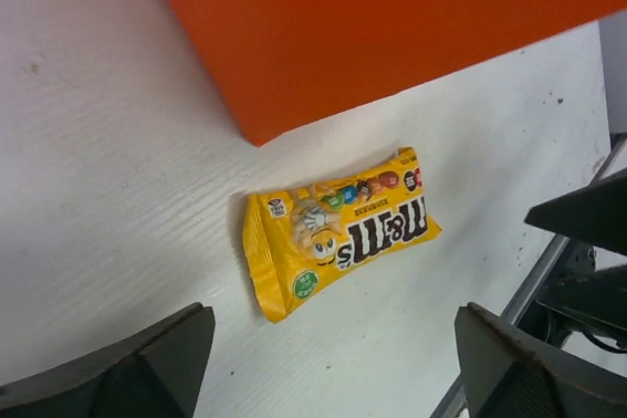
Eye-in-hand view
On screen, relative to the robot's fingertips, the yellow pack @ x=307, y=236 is higher.
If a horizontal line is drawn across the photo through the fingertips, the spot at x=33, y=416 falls below it.
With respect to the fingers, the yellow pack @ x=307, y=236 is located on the left.
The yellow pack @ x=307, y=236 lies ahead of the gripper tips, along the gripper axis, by 8 cm.
